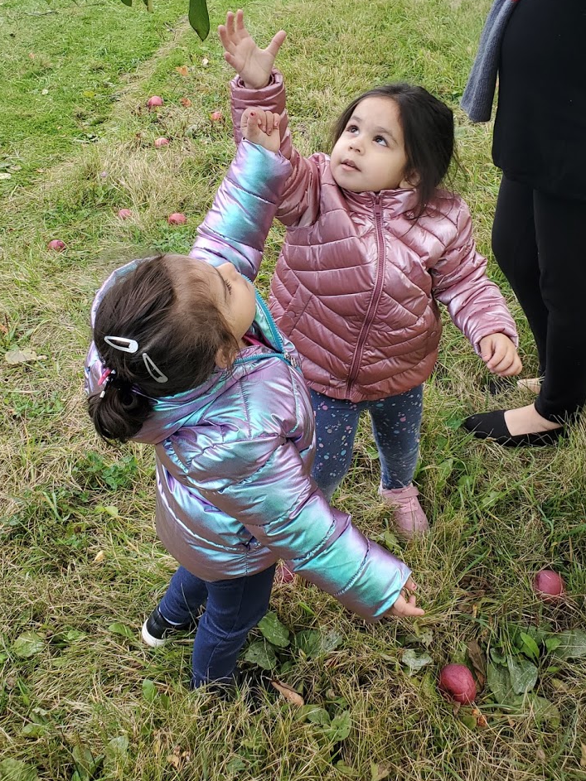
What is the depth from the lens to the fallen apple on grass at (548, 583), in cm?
189.7
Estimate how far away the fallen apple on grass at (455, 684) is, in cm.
171.1
